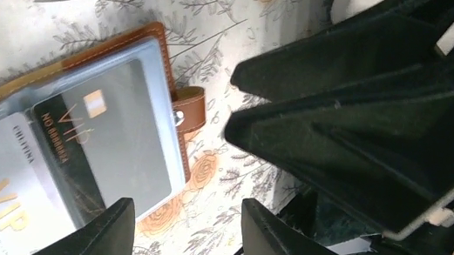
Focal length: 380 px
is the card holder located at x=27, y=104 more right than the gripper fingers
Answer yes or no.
no

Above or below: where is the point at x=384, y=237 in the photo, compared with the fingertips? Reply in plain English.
In the photo, the point at x=384, y=237 is below the fingertips.

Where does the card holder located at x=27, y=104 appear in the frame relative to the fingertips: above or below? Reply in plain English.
In the frame, the card holder located at x=27, y=104 is above the fingertips.

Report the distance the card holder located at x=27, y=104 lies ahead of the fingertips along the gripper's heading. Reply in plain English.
Counting only the direction the gripper points, the card holder located at x=27, y=104 is ahead of the jaw tips by 2.6cm.

